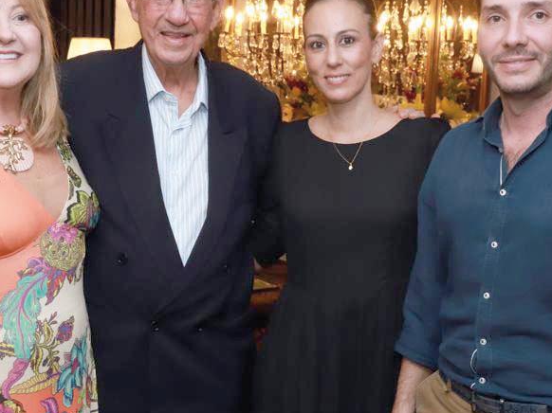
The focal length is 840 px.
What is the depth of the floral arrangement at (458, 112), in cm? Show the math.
Endpoints: (438, 100), (475, 118)
Physical span ≈ 17.6 cm
Apparent span = sqrt((475 - 438)^2 + (118 - 100)^2) = 41 px
Depth = focal length * physical span / apparent span = 840 * 17.6 / 41 = 360.6 cm
